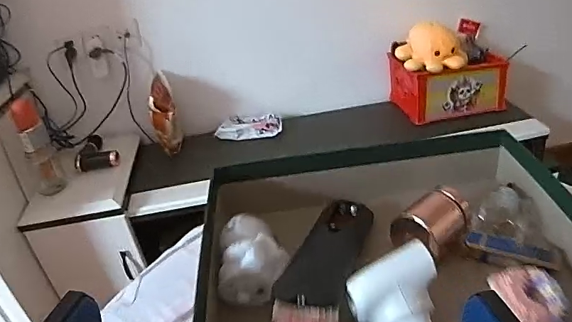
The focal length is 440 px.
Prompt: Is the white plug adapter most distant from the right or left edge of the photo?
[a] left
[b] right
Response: a

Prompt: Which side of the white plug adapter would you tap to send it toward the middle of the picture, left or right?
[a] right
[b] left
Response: a

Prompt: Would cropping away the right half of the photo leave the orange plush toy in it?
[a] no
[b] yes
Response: a

